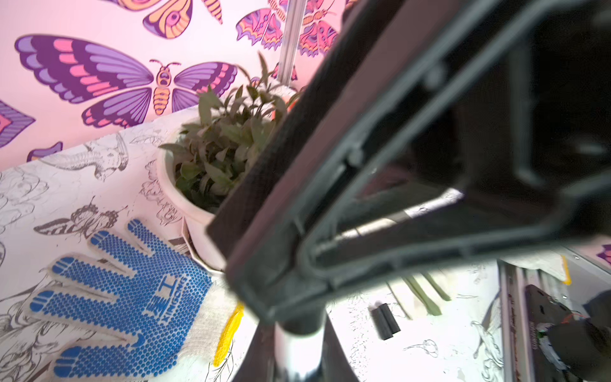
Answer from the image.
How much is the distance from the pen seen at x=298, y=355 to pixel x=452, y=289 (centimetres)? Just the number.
39.3
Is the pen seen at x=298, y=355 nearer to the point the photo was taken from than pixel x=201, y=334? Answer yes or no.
yes
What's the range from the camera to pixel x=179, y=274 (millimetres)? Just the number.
261
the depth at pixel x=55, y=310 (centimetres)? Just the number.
22.1
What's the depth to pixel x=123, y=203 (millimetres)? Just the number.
317
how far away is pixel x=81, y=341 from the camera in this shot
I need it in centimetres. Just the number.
21.3
